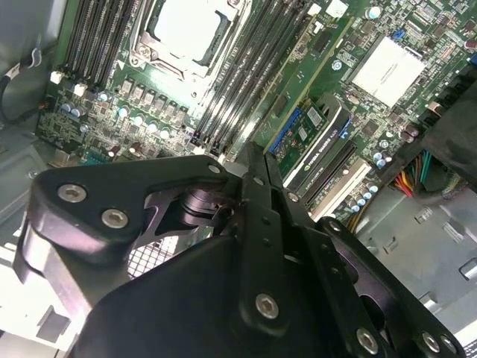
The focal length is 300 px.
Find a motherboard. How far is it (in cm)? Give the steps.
Location: (329, 82)
Edges: (45, 110), (437, 110)
Size in pixels = 437 − 45 = 392 px
Real size ≈ 35.3 cm
Depth = focal length × real size ÷ size in pixels = 300 × 35.3 ÷ 392 = 27.0 cm
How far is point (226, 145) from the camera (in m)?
0.282
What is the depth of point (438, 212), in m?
0.232
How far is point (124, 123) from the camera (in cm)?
27.7
